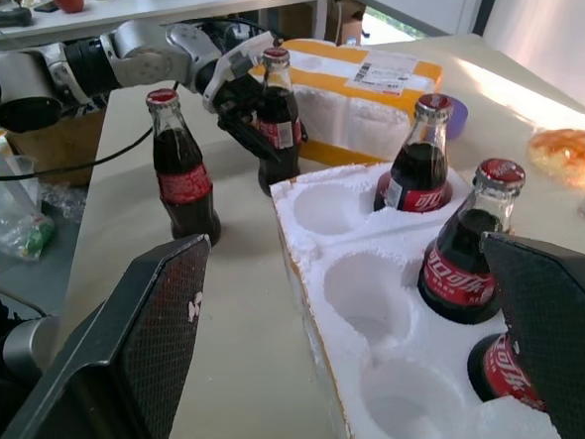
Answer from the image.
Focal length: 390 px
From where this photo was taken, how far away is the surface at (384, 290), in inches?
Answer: about 12.1 inches
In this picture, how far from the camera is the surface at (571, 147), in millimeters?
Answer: about 517 millimeters
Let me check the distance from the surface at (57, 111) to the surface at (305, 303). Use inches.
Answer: about 13.4 inches
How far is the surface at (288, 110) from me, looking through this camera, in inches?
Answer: about 17.0 inches
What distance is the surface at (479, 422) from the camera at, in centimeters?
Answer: about 21.6 centimeters
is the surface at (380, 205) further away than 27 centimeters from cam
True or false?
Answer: true
